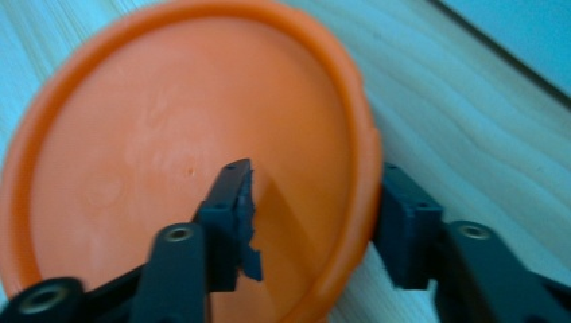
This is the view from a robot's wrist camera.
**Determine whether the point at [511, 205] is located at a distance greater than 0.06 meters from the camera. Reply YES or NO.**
YES

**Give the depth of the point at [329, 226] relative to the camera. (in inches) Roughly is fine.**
In camera coordinates, the point at [329, 226] has a depth of 4 inches.

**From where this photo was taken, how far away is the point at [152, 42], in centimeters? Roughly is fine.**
Seen from the camera, the point at [152, 42] lies at a depth of 13 centimeters.

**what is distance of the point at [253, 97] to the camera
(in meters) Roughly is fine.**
Looking through the camera, the point at [253, 97] is about 0.11 meters away.

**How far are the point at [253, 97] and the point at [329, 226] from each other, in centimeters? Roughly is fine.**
Straight-line distance, the point at [253, 97] to the point at [329, 226]: 6 centimeters.

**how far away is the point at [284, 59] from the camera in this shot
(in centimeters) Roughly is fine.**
The depth of the point at [284, 59] is 11 centimeters.

